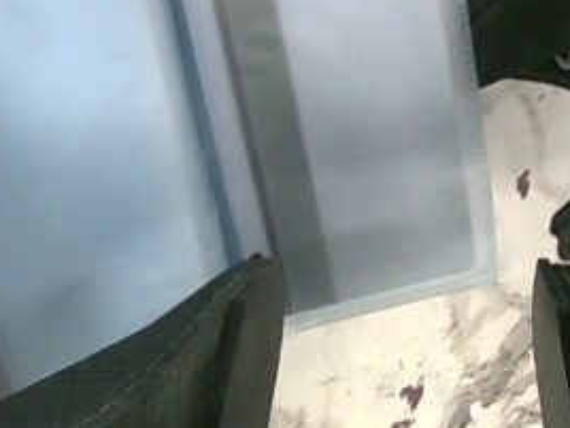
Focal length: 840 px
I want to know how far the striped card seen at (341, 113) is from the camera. approx. 18.4cm
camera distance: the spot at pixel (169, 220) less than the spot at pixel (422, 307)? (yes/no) yes
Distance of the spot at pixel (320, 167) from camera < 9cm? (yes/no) no
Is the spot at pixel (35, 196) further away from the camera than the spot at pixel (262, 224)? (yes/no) no
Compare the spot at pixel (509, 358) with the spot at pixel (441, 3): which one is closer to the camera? the spot at pixel (441, 3)
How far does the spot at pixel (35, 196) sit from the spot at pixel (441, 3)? approx. 9.1cm
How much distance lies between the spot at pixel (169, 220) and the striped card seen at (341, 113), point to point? approx. 4.3cm
